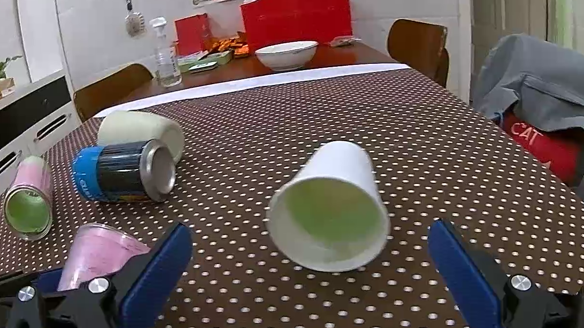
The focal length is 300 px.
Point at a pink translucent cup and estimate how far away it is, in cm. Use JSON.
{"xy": [101, 249], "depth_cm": 13.3}
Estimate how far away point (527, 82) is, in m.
0.508
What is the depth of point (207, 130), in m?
0.451
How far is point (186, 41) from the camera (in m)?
1.110
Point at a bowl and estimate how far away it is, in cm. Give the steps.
Pixel: (290, 55)
Opposite edges: (260, 60), (314, 52)
Apparent size = √((314 − 260)² + (60 − 52)²) = 55 px
True size ≈ 14.5 cm
Distance = focal length × true size ÷ apparent size = 300 × 14.5 ÷ 55 = 79.1 cm
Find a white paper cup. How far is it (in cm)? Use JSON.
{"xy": [328, 218], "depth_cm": 20.3}
